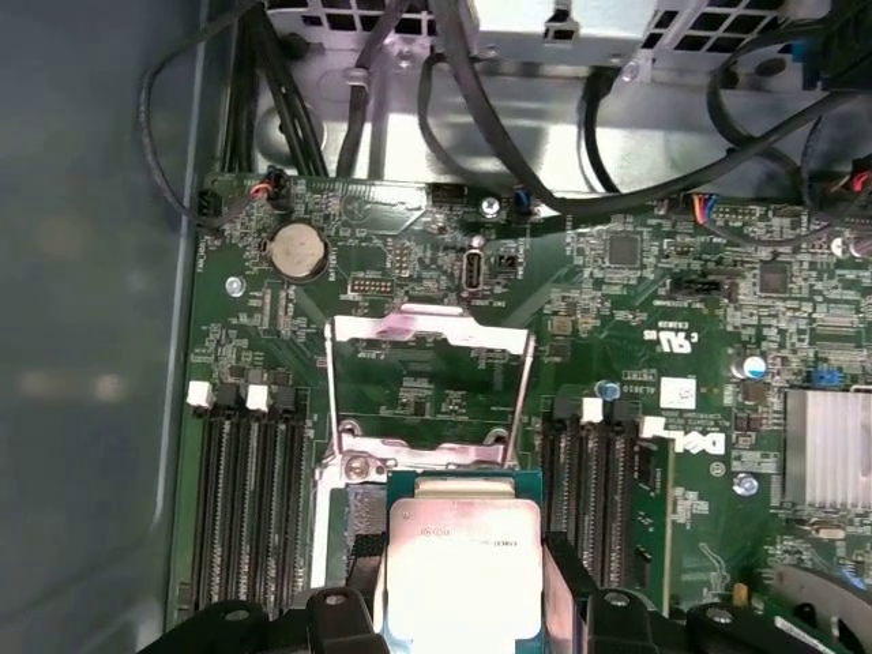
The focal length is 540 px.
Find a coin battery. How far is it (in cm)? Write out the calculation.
Pixel: (297, 248)
Edges: (277, 230), (320, 273)
Span in the image = √((320 - 277)² + (273 - 230)²) = 61 px
Real span ≈ 2.3 cm
Distance from the camera = focal length × real span / span in the image = 540 × 2.3 / 61 = 20.4 cm
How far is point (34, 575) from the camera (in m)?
0.133
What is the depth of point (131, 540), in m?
0.175
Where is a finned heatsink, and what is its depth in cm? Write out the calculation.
Pixel: (830, 442)
Edges: (827, 391), (827, 508)
Span in the image = 508 - 391 = 117 px
Real span ≈ 4.1 cm
Distance from the camera = focal length × real span / span in the image = 540 × 4.1 / 117 = 18.9 cm
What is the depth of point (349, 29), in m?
0.215
